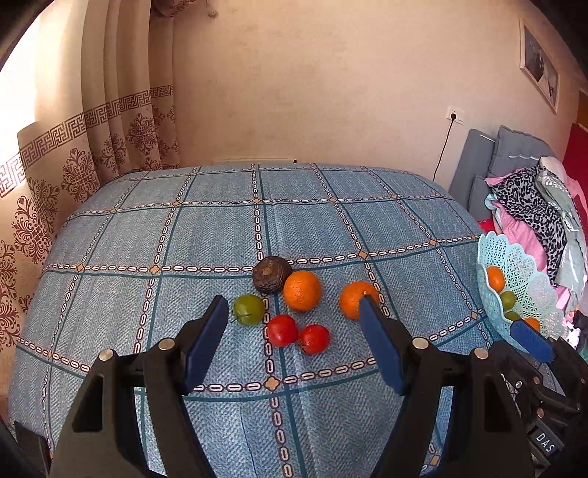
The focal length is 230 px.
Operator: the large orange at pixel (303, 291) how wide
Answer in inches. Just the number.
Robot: 1.4
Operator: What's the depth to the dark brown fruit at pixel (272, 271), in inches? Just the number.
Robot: 8.8
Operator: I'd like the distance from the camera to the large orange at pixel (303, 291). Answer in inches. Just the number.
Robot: 7.8
